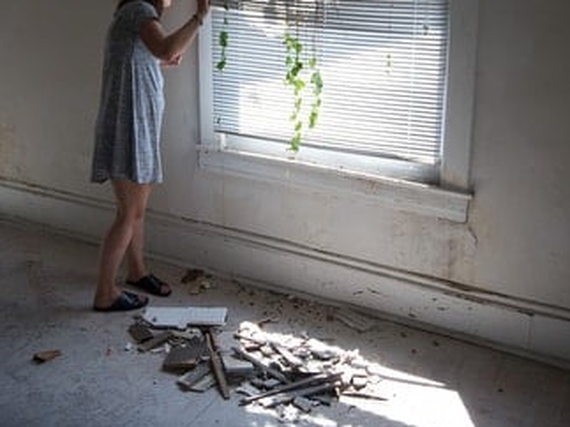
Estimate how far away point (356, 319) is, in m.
3.714
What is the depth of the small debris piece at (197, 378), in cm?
328.9
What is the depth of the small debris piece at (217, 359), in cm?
335.4
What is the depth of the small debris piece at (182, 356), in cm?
342.0
